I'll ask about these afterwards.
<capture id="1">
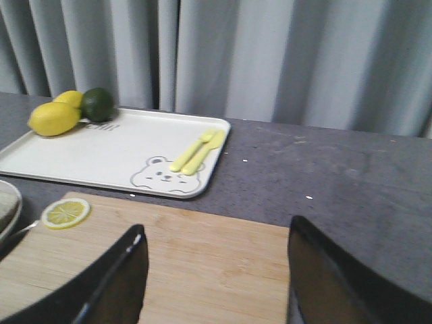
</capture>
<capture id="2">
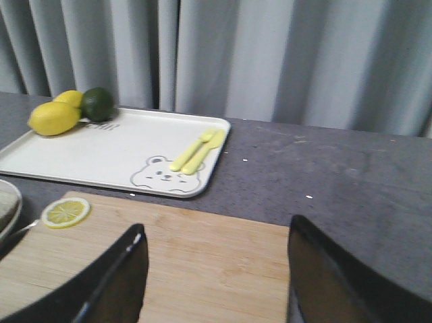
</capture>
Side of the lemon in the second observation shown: left.
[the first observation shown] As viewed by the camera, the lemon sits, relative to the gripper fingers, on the left.
